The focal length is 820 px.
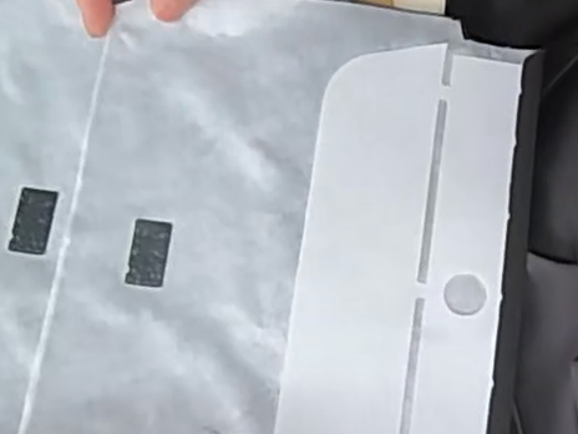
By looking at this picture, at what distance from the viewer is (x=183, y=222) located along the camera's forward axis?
371mm

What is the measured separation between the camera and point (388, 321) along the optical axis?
0.350 metres

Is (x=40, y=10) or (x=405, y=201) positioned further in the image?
(x=40, y=10)

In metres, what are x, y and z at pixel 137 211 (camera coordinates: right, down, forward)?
(-0.065, -0.002, 0.375)

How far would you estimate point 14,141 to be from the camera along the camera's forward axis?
0.391 m

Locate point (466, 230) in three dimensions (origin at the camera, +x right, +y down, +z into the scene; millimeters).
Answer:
(79, 6, 355)

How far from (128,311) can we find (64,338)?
2.9 cm

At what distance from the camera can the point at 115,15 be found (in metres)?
0.392

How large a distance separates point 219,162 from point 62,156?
72 mm

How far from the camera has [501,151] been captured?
363 mm

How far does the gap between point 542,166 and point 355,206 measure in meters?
0.096

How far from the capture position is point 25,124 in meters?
0.392

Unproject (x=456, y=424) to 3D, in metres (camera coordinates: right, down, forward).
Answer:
(0.071, 0.088, 0.336)

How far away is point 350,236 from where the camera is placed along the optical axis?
14.05 inches

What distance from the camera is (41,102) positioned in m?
0.394

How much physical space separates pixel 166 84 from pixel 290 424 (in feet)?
0.536

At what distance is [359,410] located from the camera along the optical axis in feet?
1.128

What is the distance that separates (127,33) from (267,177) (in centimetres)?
9.6
